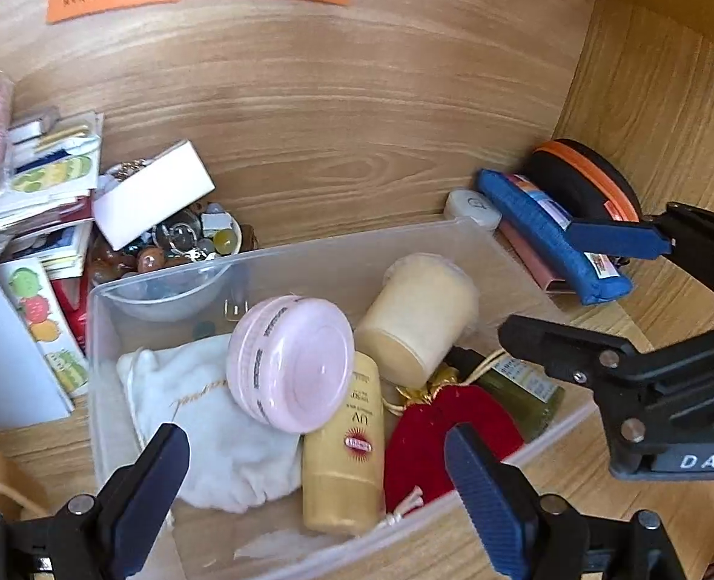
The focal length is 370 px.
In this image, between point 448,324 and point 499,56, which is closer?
point 448,324

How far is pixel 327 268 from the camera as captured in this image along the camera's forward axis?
232 mm

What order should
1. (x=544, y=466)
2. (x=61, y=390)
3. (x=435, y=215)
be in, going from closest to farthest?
(x=61, y=390)
(x=544, y=466)
(x=435, y=215)

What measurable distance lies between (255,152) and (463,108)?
0.213 meters

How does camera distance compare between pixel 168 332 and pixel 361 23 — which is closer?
pixel 168 332

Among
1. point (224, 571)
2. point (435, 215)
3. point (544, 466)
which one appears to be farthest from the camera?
point (435, 215)

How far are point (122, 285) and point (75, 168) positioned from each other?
0.221ft

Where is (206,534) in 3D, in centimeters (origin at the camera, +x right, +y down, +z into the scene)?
(-7.5, 12.5, 14.9)

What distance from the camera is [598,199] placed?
0.324 meters

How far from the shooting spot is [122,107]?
193 mm

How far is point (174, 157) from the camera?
18.0cm

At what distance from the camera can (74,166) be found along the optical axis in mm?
136

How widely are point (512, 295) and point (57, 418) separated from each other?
1.031 ft

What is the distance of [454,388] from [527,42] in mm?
361

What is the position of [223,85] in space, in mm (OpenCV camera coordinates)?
(-89, -148, 223)

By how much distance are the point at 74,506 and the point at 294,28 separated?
0.289m

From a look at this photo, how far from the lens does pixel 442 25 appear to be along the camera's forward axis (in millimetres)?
261

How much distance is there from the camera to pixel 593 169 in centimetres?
32.8

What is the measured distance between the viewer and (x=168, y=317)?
0.201 metres

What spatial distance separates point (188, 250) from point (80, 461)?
0.147 m

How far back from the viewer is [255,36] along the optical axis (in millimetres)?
209

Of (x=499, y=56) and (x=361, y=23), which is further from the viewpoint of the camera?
(x=499, y=56)

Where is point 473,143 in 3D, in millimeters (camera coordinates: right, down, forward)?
(131, -164, 377)
